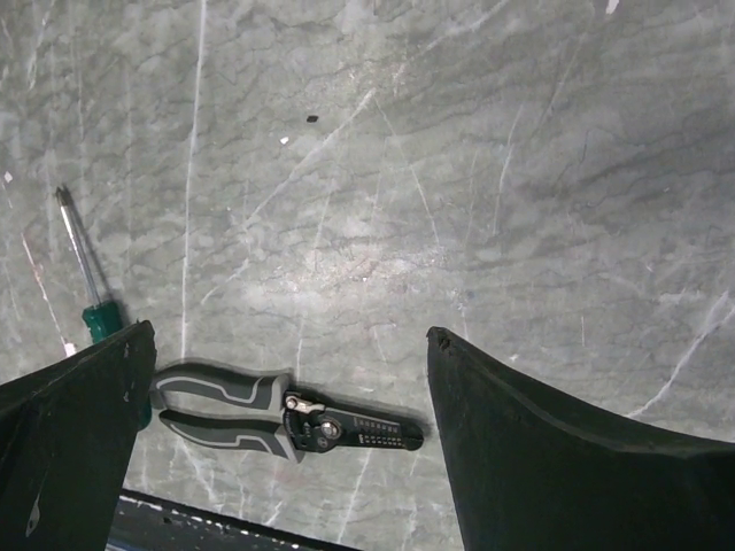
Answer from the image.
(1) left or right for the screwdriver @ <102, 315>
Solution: left
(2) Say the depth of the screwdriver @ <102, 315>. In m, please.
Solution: 0.306
